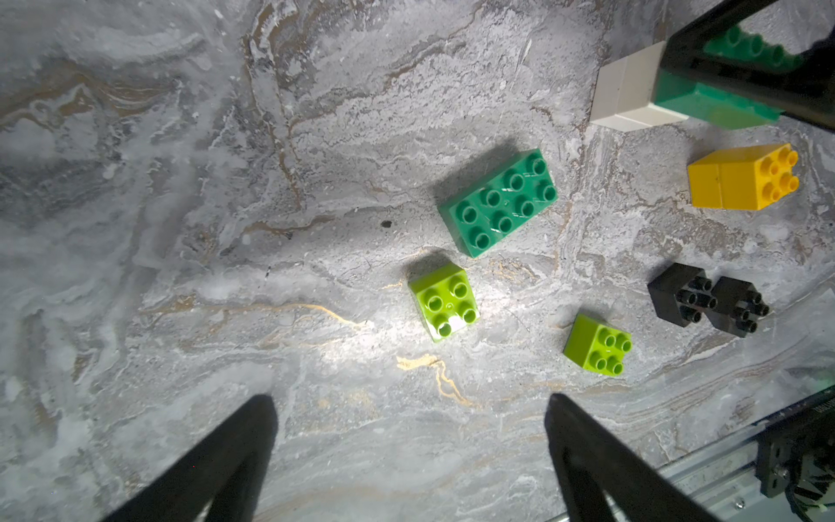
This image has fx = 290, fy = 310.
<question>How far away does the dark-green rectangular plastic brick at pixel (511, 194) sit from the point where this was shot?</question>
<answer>Close to 16.2cm.</answer>
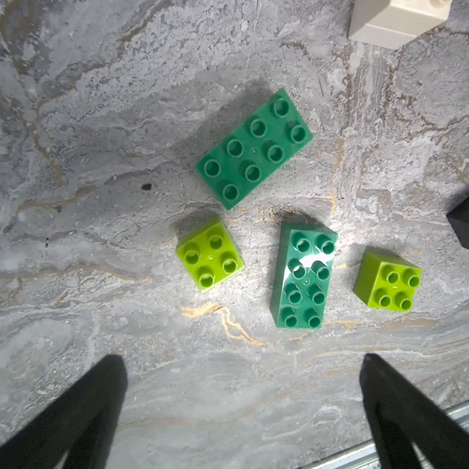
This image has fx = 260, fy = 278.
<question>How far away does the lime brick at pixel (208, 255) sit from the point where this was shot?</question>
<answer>Close to 15.4cm.</answer>
